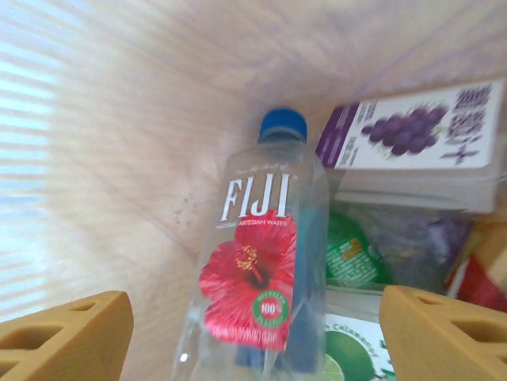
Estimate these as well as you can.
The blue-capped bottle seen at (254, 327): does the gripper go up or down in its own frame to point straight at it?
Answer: down
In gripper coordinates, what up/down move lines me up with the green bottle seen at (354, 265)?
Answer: 6.0 centimeters down
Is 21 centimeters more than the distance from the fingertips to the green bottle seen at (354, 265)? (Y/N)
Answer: Y
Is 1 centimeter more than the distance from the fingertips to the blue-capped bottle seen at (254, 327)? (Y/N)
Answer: N
